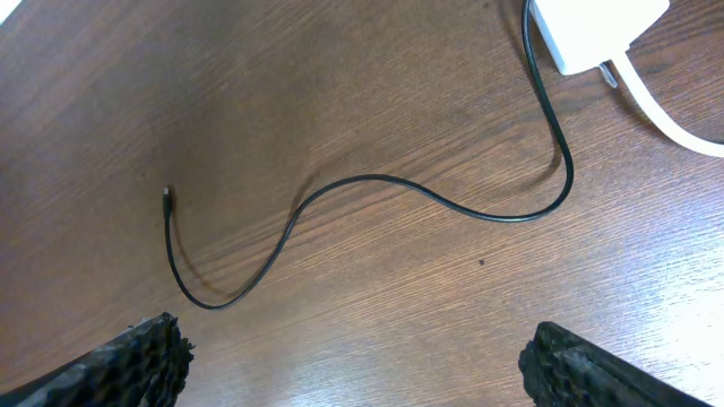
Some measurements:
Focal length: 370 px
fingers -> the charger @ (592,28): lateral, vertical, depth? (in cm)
right: 15.2, then up: 7.6, then forward: 19.3
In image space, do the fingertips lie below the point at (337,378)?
no
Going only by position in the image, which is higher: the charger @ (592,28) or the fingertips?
the charger @ (592,28)
